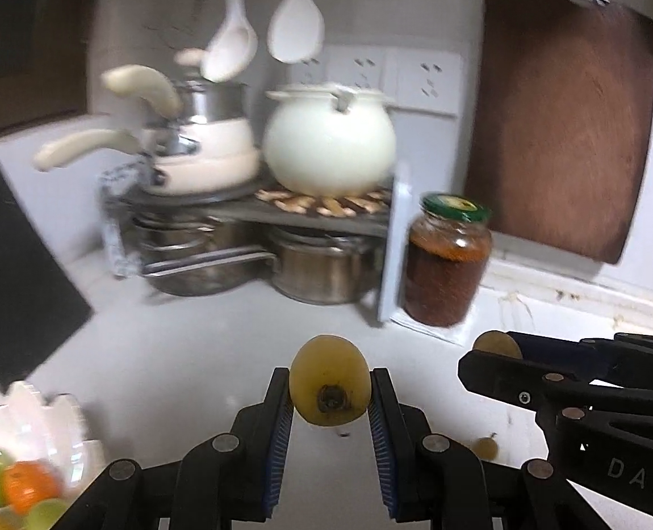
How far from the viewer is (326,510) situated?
19.9cm

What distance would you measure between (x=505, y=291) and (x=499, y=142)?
0.226 m

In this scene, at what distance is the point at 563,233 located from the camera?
40.6cm

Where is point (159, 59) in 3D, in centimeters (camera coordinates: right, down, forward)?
(-26.9, -33.8, 44.9)

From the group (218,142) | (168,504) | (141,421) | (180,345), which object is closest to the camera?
(168,504)

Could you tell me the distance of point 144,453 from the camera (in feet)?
0.741

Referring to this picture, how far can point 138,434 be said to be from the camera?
0.793ft

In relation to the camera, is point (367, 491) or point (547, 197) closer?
point (367, 491)

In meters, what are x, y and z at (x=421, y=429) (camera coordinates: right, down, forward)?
(0.025, 0.043, 0.081)

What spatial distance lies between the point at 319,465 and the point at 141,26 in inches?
25.08

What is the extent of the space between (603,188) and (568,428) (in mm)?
458

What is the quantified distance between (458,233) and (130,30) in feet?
1.852

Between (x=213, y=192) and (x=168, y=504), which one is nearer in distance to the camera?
(x=168, y=504)

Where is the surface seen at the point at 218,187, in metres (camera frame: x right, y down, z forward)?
(-0.129, -0.095, 0.402)

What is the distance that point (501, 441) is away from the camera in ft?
0.821

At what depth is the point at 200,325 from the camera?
0.387 meters

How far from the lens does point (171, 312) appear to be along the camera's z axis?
0.406 m

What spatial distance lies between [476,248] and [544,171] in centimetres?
17.1

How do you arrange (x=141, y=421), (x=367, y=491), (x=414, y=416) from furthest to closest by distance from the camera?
(x=141, y=421), (x=367, y=491), (x=414, y=416)

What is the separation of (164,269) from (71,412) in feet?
0.687

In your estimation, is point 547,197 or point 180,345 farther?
point 547,197

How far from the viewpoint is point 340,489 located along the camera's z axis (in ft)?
0.709

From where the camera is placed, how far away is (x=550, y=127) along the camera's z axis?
362 mm
